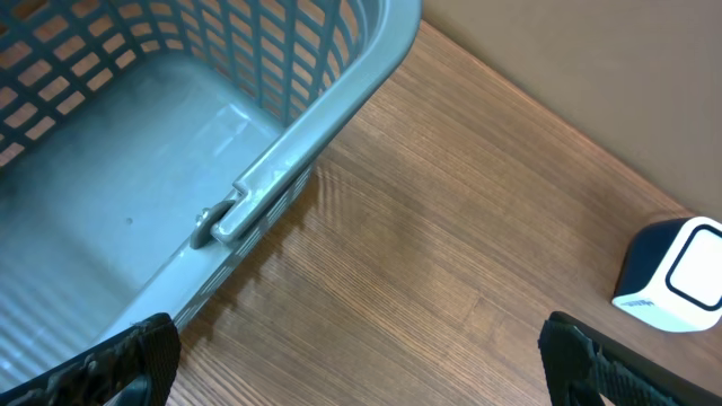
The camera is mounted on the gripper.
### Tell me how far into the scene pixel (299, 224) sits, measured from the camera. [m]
Depth: 0.423m.

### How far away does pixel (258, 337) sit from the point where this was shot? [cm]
It's roughly 38.5cm from the lens.

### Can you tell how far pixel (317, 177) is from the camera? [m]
It's roughly 0.440m from the lens.

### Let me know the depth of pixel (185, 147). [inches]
Estimated at 15.5in.

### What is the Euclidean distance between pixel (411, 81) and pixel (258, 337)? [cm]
I get 37.0cm.

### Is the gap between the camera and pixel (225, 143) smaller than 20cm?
Nope.

